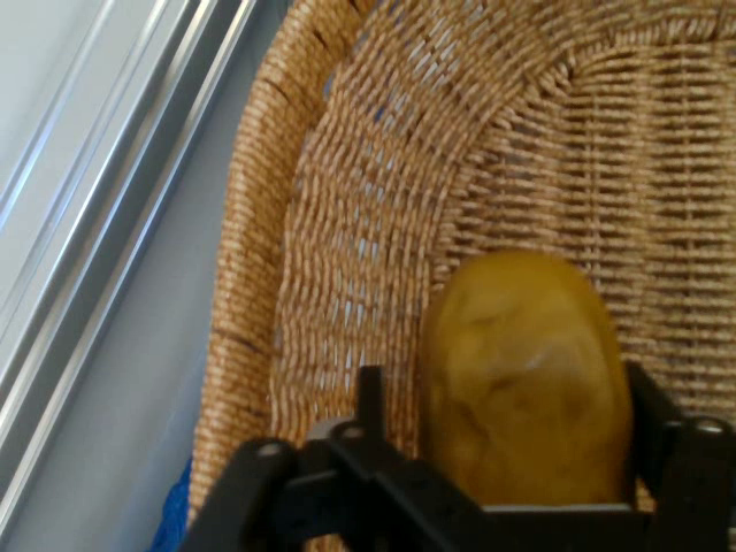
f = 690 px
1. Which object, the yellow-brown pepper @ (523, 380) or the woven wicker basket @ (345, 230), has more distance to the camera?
The woven wicker basket
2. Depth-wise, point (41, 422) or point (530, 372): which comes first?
Point (530, 372)
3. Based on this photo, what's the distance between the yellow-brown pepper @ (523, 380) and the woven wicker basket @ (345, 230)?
9 cm
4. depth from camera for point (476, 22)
24 cm
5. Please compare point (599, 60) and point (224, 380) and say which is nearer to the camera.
Point (224, 380)
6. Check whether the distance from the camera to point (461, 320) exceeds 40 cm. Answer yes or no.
No
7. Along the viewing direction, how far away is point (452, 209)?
24 cm
